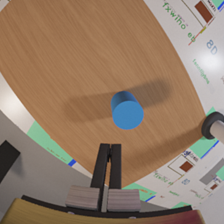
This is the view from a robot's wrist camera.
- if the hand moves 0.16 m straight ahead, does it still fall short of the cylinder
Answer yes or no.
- no
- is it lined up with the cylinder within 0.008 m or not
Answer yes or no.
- no
